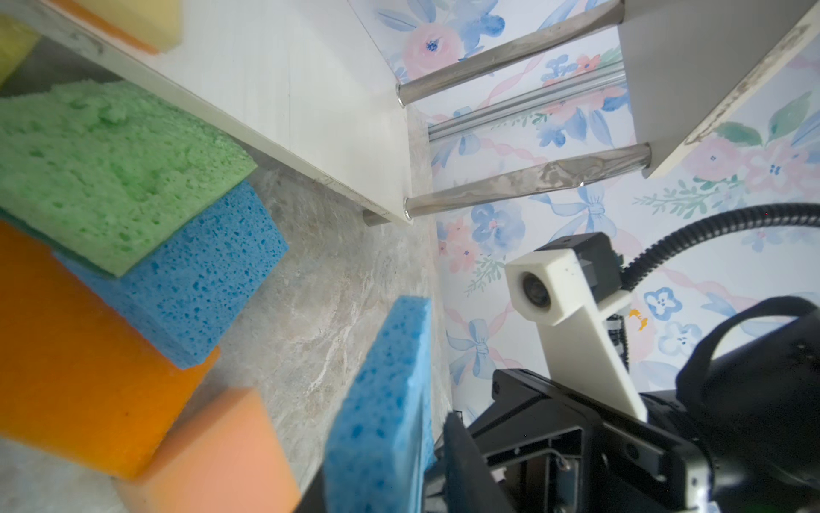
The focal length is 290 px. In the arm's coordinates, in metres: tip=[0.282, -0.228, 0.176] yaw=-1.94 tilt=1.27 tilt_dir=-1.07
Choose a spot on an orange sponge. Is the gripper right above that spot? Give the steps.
Orange sponge: pixel (95, 396)
Where the gripper would land: (154, 411)
Offset right in the image ≈ -0.027 m
Offset up in the image ≈ 0.008 m
Image right, in the arm's axes = (cos(yaw), sin(yaw)) = (cos(-1.94), sin(-1.94)) = (-0.361, -0.933)
Image up, in the arm's axes = (-sin(yaw), cos(yaw)) = (0.933, -0.361)
Move = offset right × image right + offset up × image up = -0.027 × (-0.361, -0.933) + 0.008 × (0.933, -0.361) = (0.017, 0.022) m
Goal = tip + move = (0.282, -0.228) + (0.017, 0.022) = (0.299, -0.206) m
Length of the move = √(0.017² + 0.022²) = 0.028 m
Lined up (within 0.02 m)? 0.028 ≥ 0.02, so no
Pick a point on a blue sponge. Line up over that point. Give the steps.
Blue sponge: pixel (183, 293)
Where the gripper would land: (154, 411)
Offset right in the image ≈ -0.009 m, ignoring height (the point only appears right of the landing spot because of the viewpoint)
Offset up in the image ≈ 0.057 m
Image right, in the arm's axes = (cos(yaw), sin(yaw)) = (cos(-1.94), sin(-1.94)) = (-0.361, -0.933)
Image up, in the arm's axes = (-sin(yaw), cos(yaw)) = (0.933, -0.361)
Move = offset right × image right + offset up × image up = -0.009 × (-0.361, -0.933) + 0.057 × (0.933, -0.361) = (0.056, -0.012) m
Goal = tip + move = (0.282, -0.228) + (0.056, -0.012) = (0.338, -0.240) m
Length of the move = √(0.056² + (-0.012)²) = 0.057 m
Lined up already (within 0.02 m)? 0.057 ≥ 0.02, so no
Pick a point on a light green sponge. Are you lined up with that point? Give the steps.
Light green sponge: pixel (115, 166)
Where the gripper would land: (154, 411)
Offset right in the image ≈ -0.054 m
Offset up in the image ≈ 0.100 m
Image right, in the arm's axes = (cos(yaw), sin(yaw)) = (cos(-1.94), sin(-1.94)) = (-0.361, -0.933)
Image up, in the arm's axes = (-sin(yaw), cos(yaw)) = (0.933, -0.361)
Move = offset right × image right + offset up × image up = -0.054 × (-0.361, -0.933) + 0.100 × (0.933, -0.361) = (0.113, 0.014) m
Goal = tip + move = (0.282, -0.228) + (0.113, 0.014) = (0.395, -0.214) m
Length of the move = √(0.113² + 0.014²) = 0.114 m
Lined up (within 0.02 m)? 0.114 ≥ 0.02, so no
